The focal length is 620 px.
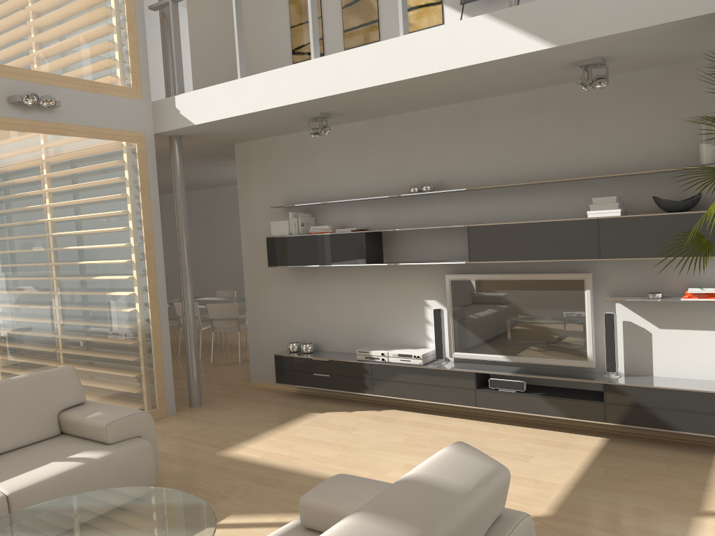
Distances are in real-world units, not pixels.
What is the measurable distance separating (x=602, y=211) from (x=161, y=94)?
7.34m

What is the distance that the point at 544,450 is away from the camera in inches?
176

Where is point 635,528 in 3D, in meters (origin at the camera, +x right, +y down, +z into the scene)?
(1.48, 1.39, 3.29)

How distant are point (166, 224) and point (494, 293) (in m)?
9.84

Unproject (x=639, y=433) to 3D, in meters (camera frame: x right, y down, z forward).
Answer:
(2.13, 1.25, 4.67)

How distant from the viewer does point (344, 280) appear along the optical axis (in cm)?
612

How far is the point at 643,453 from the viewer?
4308mm

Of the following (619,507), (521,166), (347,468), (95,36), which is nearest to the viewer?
(619,507)

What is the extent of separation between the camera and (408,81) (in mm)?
4381

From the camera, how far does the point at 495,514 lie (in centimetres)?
221

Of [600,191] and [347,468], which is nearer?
[347,468]

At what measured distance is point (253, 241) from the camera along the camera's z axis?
6.78 meters

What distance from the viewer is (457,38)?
13.4 ft

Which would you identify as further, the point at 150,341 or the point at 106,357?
the point at 150,341

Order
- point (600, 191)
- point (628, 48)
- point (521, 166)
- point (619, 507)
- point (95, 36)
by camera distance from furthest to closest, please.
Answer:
point (95, 36) > point (521, 166) > point (600, 191) > point (628, 48) > point (619, 507)

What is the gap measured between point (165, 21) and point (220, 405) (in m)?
3.79

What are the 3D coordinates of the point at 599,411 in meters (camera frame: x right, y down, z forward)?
(1.78, 1.05, 4.55)

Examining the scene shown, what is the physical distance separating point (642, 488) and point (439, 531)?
251cm

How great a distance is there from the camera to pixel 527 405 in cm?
485

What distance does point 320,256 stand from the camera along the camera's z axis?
589 centimetres

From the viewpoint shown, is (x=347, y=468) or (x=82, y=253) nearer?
(x=347, y=468)

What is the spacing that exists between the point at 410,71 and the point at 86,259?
3.14 metres

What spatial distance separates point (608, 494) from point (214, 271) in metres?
10.1
